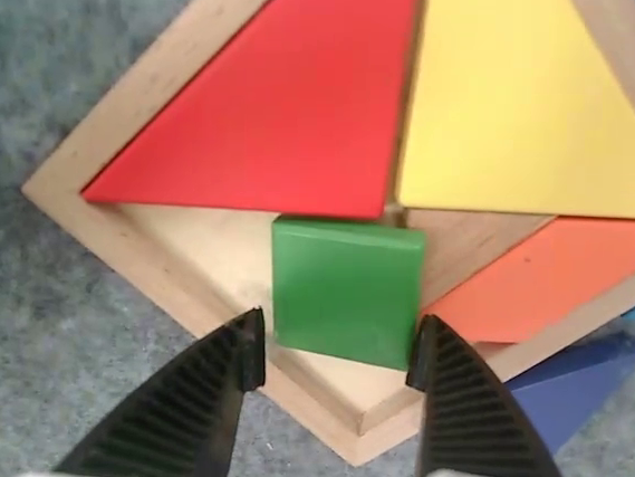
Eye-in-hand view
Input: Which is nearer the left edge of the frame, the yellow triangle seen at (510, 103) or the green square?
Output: the green square
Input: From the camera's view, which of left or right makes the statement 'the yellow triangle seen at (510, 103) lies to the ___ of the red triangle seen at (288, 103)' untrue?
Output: left
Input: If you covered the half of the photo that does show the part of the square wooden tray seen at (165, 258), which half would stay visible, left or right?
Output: right
